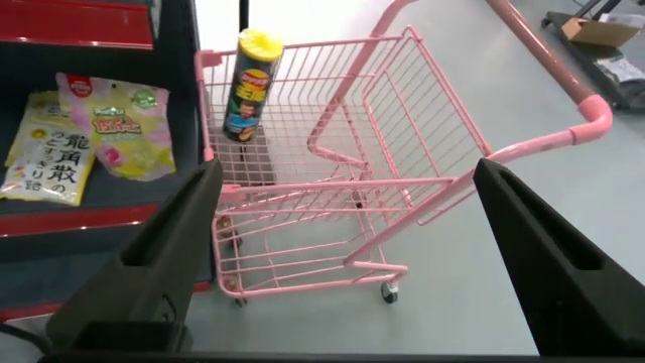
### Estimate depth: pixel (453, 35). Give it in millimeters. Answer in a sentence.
In this image, the depth of pixel (453, 35) is roughly 2270 mm.

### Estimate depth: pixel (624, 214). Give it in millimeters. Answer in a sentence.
In this image, the depth of pixel (624, 214) is roughly 1714 mm.

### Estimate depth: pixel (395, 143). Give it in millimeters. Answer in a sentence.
In this image, the depth of pixel (395, 143) is roughly 1582 mm.

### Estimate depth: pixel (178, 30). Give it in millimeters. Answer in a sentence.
In this image, the depth of pixel (178, 30) is roughly 658 mm.

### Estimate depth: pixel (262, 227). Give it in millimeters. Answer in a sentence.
In this image, the depth of pixel (262, 227) is roughly 1178 mm.

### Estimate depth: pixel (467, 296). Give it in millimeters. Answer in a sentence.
In this image, the depth of pixel (467, 296) is roughly 1241 mm.

